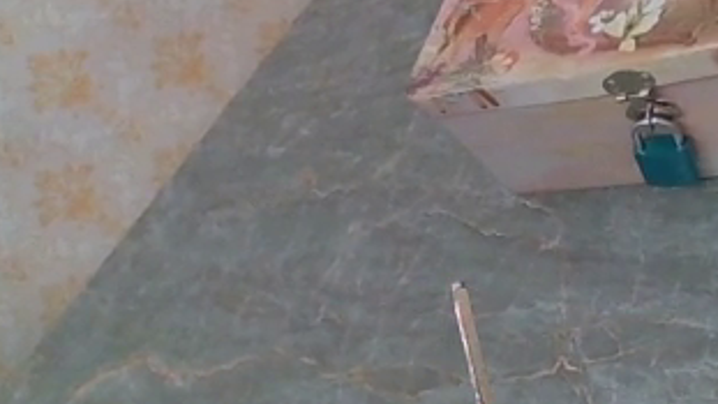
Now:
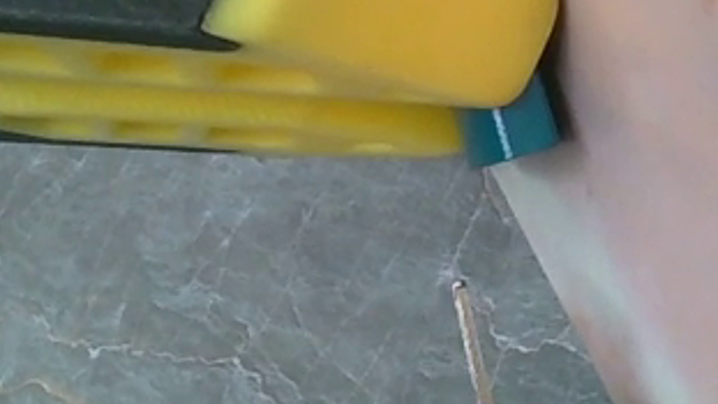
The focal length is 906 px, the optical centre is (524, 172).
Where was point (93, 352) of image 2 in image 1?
out of view
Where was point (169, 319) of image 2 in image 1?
out of view
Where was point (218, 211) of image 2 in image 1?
out of view
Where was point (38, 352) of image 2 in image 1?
out of view
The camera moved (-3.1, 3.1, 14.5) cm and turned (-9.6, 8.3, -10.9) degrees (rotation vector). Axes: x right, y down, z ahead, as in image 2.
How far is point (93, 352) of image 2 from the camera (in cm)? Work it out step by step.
In image 1: out of view, so can't triangulate
Depth ≈ 25.6 cm
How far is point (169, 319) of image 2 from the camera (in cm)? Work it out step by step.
In image 1: out of view, so can't triangulate
Depth ≈ 25.4 cm
